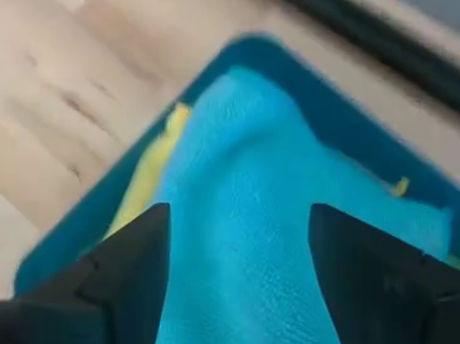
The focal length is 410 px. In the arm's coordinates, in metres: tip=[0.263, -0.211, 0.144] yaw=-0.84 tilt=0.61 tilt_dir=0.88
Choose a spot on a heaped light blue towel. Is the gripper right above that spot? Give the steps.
Heaped light blue towel: at (251, 170)
Spot straight below the gripper: (243, 229)
Error right in the image ≈ 0.004 m
Error up in the image ≈ 0.027 m
Image right, in the arm's axes = (cos(yaw), sin(yaw)) = (cos(-0.84), sin(-0.84)) = (0.667, -0.745)
Image up, in the arm's axes = (-sin(yaw), cos(yaw)) = (0.745, 0.667)
Move = error right × image right + error up × image up = 0.004 × (0.667, -0.745) + 0.027 × (0.745, 0.667) = (0.023, 0.015) m
New position = tip + move = (0.263, -0.211) + (0.023, 0.015) = (0.286, -0.196) m
Length of the move = √(0.023² + 0.015²) = 0.027 m
Lined up (within 0.02 m)? 0.027 ≥ 0.02, so no
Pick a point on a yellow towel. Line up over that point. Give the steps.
Yellow towel: at (151, 165)
Spot straight below the gripper: (243, 229)
Error right in the image ≈ -0.044 m
Error up in the image ≈ 0.032 m
Image right, in the arm's axes = (cos(yaw), sin(yaw)) = (cos(-0.84), sin(-0.84)) = (0.667, -0.745)
Image up, in the arm's axes = (-sin(yaw), cos(yaw)) = (0.745, 0.667)
Move = error right × image right + error up × image up = -0.044 × (0.667, -0.745) + 0.032 × (0.745, 0.667) = (-0.006, 0.054) m
New position = tip + move = (0.263, -0.211) + (-0.006, 0.054) = (0.257, -0.157) m
Length of the move = √((-0.006)² + 0.054²) = 0.054 m
Lined up before moving (within 0.02 m)? 0.054 ≥ 0.02, so no
